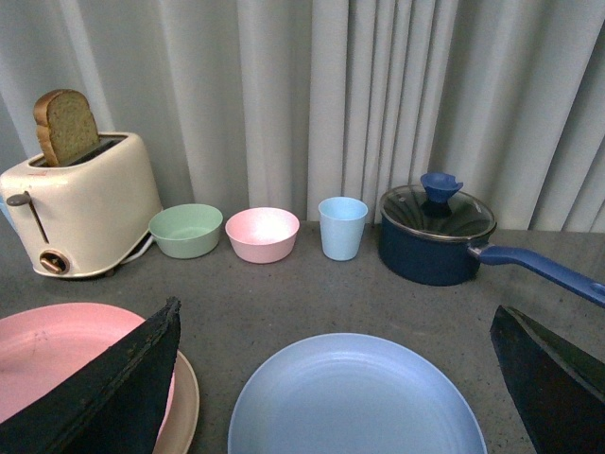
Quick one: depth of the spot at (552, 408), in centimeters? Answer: The camera is 7.9 cm from the spot at (552, 408).
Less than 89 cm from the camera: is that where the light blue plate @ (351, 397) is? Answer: yep
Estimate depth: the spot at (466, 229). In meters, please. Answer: 0.508 m or so.
